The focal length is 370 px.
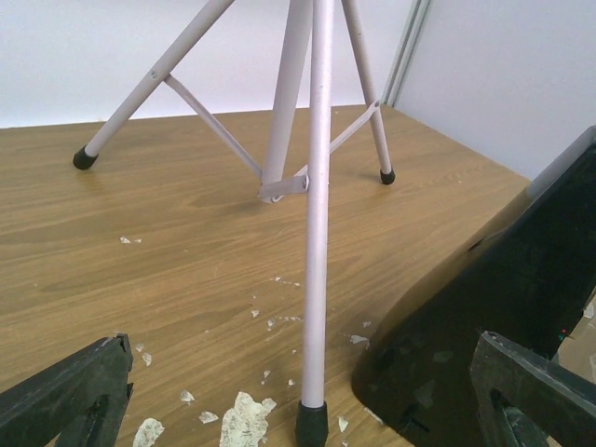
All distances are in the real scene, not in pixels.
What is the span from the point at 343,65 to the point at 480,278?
2.172 feet

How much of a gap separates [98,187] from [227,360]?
24.6 centimetres

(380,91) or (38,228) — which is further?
(380,91)

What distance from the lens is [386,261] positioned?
0.375m

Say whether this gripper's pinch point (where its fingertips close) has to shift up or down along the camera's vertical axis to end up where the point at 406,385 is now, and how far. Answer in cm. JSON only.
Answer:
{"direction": "down", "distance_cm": 6.0}

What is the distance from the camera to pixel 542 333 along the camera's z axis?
0.166 metres

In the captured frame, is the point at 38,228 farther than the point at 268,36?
No

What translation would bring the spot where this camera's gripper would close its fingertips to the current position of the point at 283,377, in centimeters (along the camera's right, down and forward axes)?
(-1.0, 6.9, 15.6)

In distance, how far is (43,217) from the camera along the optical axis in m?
0.330

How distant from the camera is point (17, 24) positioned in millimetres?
411

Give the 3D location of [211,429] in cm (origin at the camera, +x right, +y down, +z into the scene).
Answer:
(-5.0, 12.0, 21.5)

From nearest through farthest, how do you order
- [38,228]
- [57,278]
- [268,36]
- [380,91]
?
[57,278]
[38,228]
[268,36]
[380,91]

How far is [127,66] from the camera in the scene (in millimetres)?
500

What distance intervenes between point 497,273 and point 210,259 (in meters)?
0.234

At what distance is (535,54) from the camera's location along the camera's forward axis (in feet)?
2.063

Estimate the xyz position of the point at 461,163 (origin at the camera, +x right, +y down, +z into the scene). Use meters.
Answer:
(0.286, -0.111, 0.632)

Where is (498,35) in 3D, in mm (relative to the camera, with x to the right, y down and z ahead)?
(374, -355, 669)

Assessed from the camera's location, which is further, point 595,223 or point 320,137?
point 320,137

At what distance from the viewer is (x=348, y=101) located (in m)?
0.807

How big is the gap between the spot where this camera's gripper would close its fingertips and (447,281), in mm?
122

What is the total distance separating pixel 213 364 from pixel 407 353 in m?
0.128

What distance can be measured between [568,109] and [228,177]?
1.904 ft

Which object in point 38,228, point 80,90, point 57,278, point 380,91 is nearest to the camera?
point 57,278

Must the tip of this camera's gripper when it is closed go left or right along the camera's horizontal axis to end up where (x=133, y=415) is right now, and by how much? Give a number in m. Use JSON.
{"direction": "left", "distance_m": 0.097}

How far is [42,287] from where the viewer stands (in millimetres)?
271

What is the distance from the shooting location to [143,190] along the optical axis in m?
0.393
